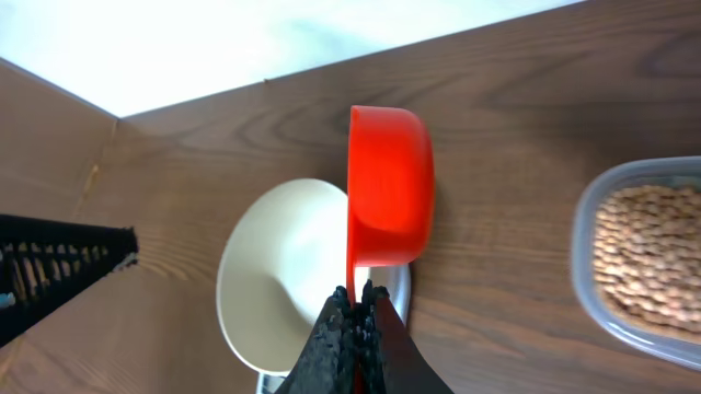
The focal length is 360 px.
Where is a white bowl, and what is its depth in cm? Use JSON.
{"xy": [283, 258], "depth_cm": 38.5}
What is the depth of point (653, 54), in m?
0.309
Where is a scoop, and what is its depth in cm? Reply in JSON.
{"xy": [390, 153], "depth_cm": 9.5}
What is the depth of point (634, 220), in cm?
22.7
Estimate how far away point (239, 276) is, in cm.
35.8
